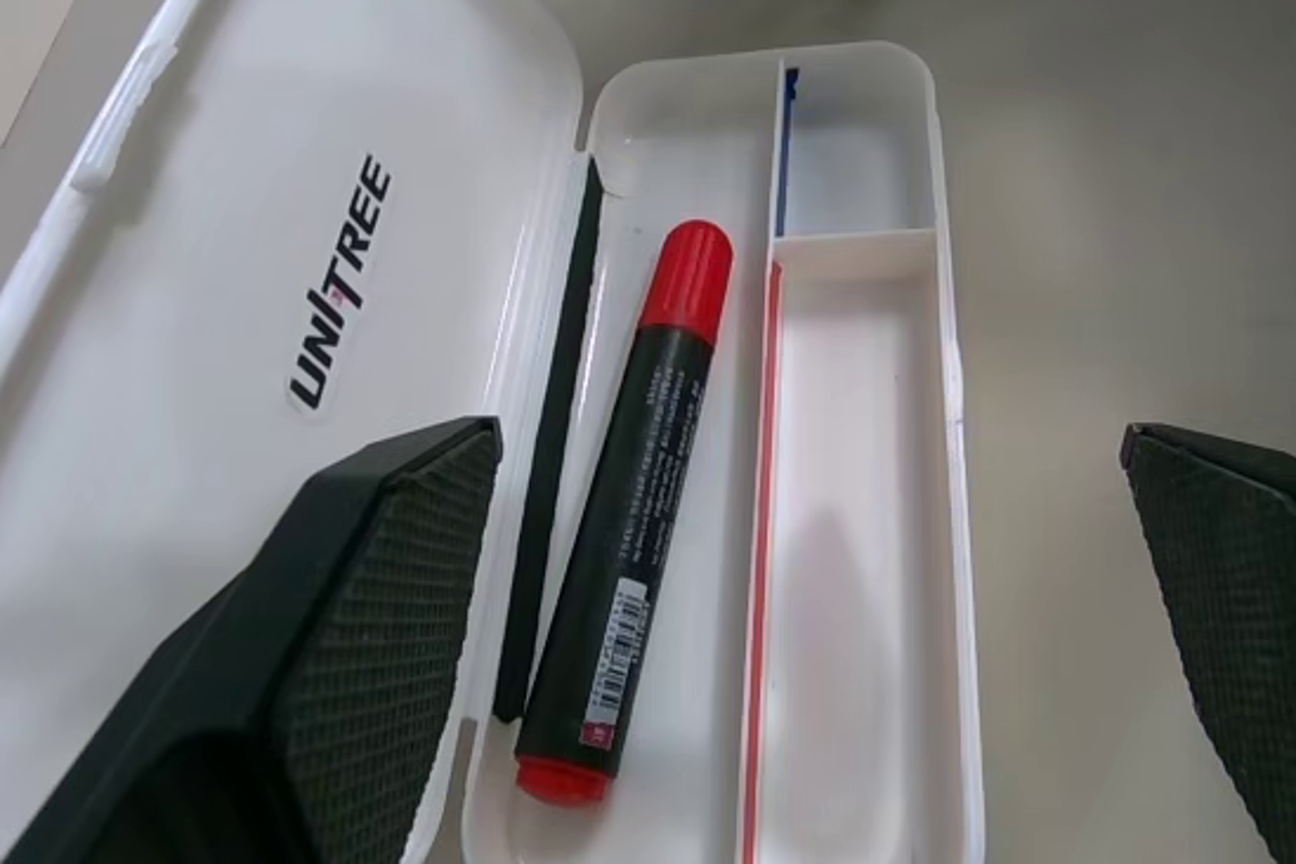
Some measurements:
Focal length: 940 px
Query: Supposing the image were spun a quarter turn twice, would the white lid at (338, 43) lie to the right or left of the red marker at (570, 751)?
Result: right
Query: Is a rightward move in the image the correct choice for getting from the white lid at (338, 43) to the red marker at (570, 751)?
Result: yes
